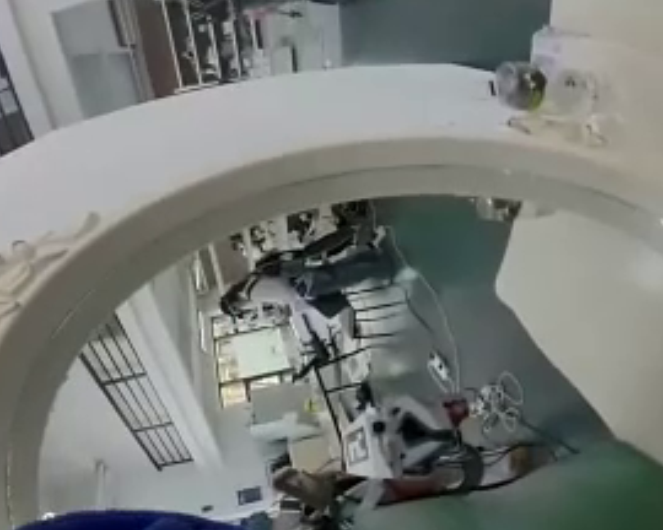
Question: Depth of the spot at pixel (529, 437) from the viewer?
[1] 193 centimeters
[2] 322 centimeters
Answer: [1] 193 centimeters

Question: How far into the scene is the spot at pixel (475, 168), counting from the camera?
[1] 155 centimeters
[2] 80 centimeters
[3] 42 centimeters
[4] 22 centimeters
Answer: [3] 42 centimeters

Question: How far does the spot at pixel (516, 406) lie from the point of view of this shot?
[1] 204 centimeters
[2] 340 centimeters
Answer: [1] 204 centimeters

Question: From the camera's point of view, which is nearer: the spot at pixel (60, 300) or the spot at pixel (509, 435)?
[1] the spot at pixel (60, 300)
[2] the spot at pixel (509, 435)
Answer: [1] the spot at pixel (60, 300)

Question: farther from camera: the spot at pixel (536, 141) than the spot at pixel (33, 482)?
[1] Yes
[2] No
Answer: [1] Yes

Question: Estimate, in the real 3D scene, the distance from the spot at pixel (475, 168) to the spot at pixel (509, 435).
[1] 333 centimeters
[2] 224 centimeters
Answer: [2] 224 centimeters

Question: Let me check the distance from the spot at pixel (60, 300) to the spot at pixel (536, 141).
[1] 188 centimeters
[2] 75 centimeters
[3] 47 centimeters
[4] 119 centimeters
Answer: [3] 47 centimeters

